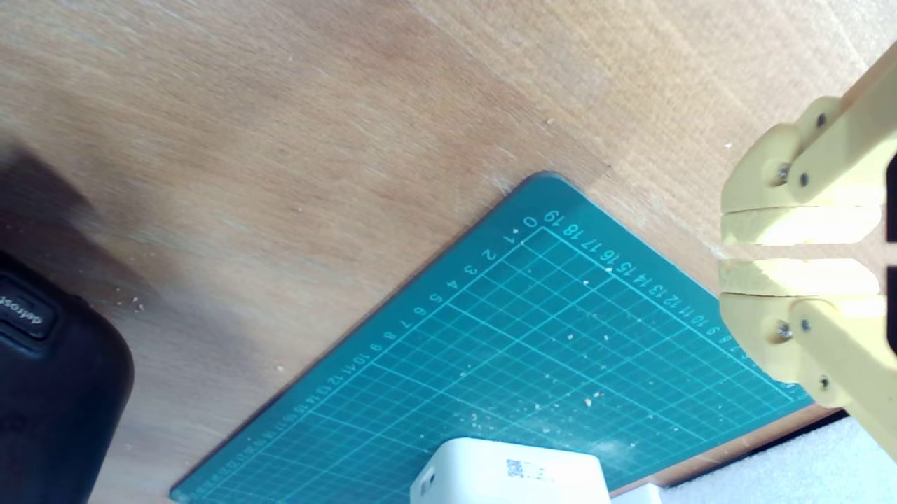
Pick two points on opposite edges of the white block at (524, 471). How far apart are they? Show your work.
True size ≈ 14.2 cm
Edge pixels: (422, 471), (600, 471)
Size in pixels = 600 - 422 = 178 px
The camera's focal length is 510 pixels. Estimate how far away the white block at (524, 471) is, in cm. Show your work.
Depth = focal length · true size / size in pixels = 510 · 14.2 / 178 = 40.7 cm
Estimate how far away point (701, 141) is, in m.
0.23
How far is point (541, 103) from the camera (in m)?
0.21
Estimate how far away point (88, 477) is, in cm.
21.8
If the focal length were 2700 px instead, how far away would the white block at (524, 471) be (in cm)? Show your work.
Depth = focal length · true size / size in pixels = 2700 · 14.2 / 178 = 215.4 cm
